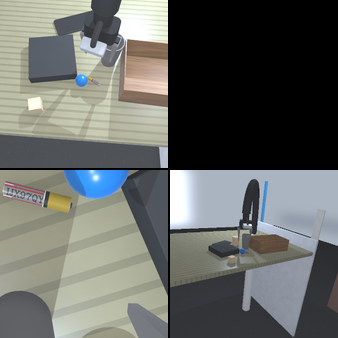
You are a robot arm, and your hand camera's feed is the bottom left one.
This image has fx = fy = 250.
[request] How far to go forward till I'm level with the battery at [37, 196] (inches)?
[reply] 2.2 in
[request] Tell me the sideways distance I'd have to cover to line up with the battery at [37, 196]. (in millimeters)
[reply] 11 mm to the left
